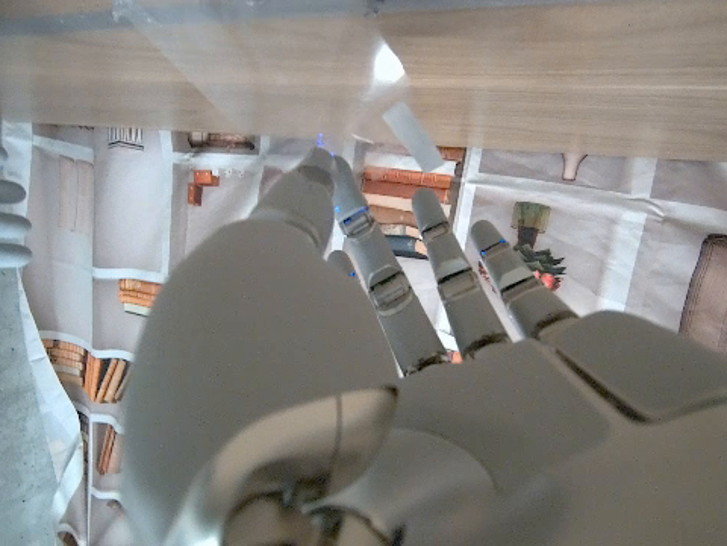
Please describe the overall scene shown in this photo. A grey robotic hand with jointed fingers fills much of the foreground and reaches toward a pale wood-grained surface. Behind it hangs a creased sheet printed with white shelves, books and a potted plant.
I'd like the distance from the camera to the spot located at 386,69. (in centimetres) Looks like 25.4 centimeters.
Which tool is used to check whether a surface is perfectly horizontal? A spirit level.
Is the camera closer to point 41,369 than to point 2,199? Nope.
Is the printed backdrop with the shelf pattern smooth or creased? The printed backdrop is visibly creased.
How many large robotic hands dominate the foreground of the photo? One robotic hand.
